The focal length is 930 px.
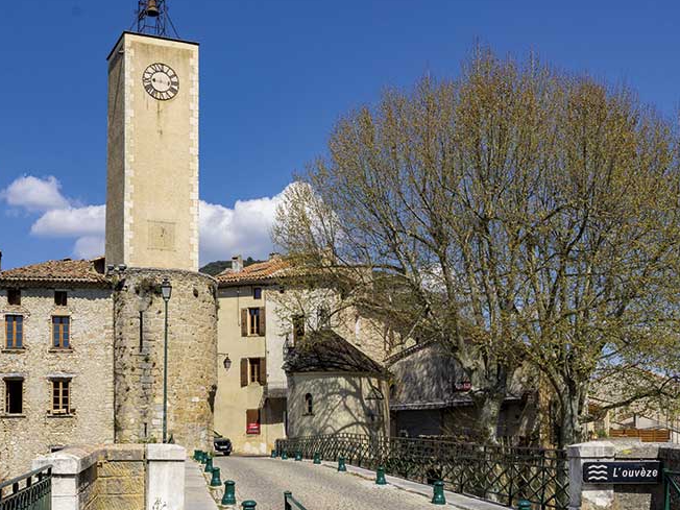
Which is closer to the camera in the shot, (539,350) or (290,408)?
(539,350)

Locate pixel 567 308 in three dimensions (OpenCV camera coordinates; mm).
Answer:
(5830, 1359, 23697)

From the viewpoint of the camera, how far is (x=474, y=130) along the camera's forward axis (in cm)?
2446

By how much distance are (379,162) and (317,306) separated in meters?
7.44

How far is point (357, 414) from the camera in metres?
36.8

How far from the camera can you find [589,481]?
1367 centimetres

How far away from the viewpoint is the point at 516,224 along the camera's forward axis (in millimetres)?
23678

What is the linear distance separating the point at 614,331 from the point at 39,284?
24696 millimetres

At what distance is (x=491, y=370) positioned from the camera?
993 inches

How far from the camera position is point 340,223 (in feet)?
90.1

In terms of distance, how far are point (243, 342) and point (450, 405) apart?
1608 cm

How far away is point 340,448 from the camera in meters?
32.2

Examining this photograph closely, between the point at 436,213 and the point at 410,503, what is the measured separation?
379 inches

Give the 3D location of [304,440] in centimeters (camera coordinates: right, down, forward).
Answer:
(-138, 711, 3559)

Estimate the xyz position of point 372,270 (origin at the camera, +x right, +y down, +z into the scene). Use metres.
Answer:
(0.97, 0.46, 27.32)

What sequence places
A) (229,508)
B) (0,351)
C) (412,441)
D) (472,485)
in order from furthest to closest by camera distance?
(0,351) → (412,441) → (472,485) → (229,508)

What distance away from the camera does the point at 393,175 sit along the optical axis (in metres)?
26.2

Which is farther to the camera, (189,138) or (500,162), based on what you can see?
(189,138)

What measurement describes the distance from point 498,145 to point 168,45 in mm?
20022

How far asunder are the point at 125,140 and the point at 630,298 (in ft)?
75.4

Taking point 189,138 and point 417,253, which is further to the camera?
point 189,138

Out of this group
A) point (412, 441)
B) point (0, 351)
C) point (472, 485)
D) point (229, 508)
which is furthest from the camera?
point (0, 351)

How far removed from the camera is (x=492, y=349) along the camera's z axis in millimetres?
23715
